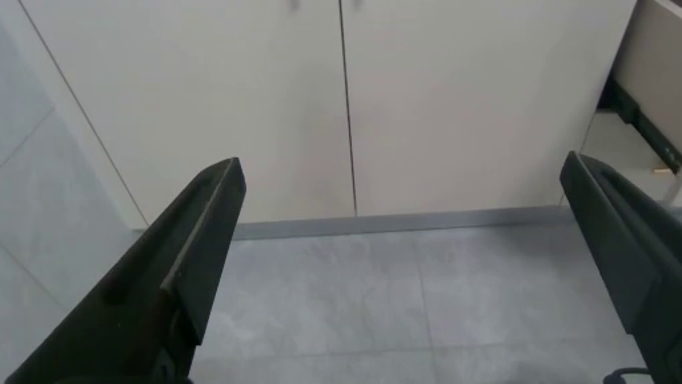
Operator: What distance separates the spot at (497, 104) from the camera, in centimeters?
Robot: The depth is 69.8 cm.
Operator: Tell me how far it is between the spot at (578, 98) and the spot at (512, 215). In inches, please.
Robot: Estimated: 14.4 in.
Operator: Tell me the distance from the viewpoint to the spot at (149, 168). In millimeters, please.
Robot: 795 mm, roughly.
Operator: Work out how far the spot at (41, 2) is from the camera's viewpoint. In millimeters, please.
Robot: The spot at (41, 2) sits about 585 mm away.
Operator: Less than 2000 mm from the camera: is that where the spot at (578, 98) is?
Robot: Yes
